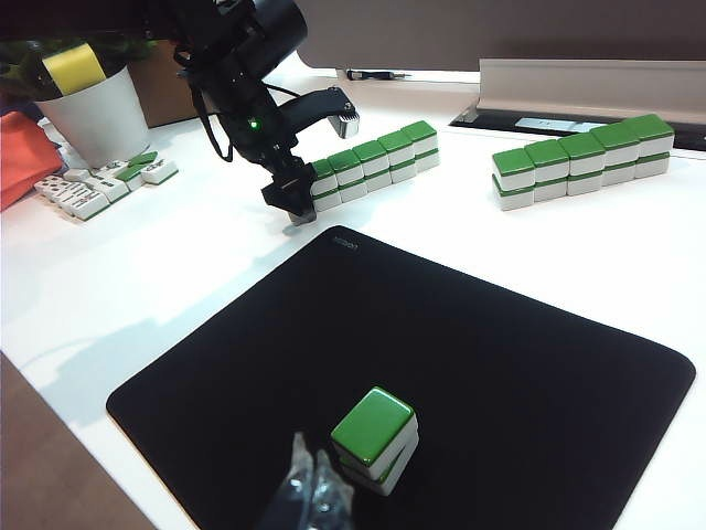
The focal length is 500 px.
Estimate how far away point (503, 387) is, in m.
0.353
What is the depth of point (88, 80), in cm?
79.1
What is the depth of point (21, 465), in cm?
134.4
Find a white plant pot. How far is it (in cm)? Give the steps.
Location: (99, 118)
Edge pixels: (83, 89), (111, 160)
Span in the image = sqrt((111 - 83)^2 + (160 - 89)^2) = 76 px
Actual span: about 12.1 cm
Distance = focal length * actual span / span in the image = 500 * 12.1 / 76 = 79.6 cm
